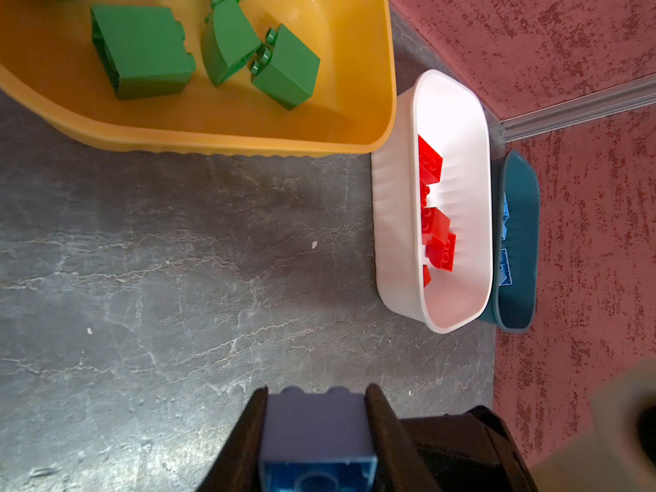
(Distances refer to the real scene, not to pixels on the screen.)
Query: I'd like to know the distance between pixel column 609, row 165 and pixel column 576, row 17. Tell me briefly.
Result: The distance is about 26.5 centimetres.
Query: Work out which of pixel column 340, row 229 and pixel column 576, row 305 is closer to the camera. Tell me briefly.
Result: Pixel column 340, row 229, it seems.
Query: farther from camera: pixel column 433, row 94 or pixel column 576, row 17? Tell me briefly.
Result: Pixel column 576, row 17 is the more distant one.
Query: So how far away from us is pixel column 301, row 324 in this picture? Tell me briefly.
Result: Around 25.1 centimetres.
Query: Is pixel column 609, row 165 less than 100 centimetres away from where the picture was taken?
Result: yes
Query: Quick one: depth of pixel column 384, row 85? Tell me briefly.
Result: I'd estimate 23.4 centimetres.
